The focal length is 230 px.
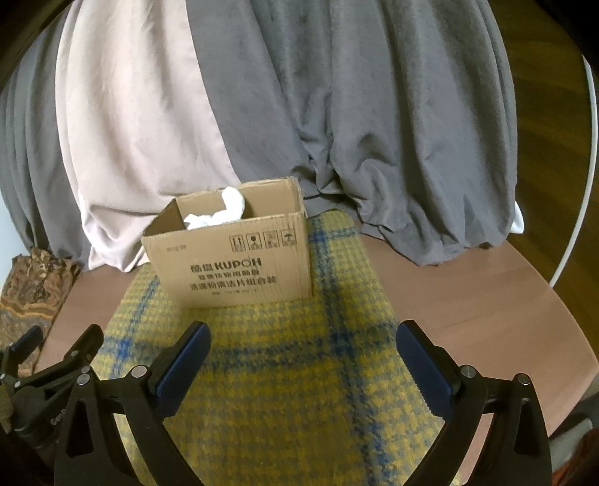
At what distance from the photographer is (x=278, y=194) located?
396 mm

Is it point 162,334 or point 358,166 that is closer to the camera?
point 162,334

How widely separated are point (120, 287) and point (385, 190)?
64.9 centimetres

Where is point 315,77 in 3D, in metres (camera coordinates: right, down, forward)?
(0.029, -0.391, 0.393)

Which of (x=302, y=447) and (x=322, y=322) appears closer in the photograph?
(x=302, y=447)

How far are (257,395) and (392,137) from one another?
53.5 centimetres

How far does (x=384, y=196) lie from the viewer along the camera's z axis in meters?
0.46

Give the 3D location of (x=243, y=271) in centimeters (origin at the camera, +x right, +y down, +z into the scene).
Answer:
(-8.0, 2.1, 30.8)

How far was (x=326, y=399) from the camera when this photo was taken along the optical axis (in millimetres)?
224

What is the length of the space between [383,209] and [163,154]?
49.0 cm

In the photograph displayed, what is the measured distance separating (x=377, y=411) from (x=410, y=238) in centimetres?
33.0

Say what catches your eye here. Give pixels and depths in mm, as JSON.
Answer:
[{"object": "round brown table", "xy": [487, 299], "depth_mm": 307}, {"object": "cloth", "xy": [300, 355], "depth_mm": 277}]

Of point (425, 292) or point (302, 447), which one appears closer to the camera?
point (302, 447)

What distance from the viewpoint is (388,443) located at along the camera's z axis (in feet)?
0.55

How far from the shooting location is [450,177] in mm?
362

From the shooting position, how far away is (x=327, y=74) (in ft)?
1.31

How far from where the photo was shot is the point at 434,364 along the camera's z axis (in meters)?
0.07

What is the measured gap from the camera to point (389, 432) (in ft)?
0.58
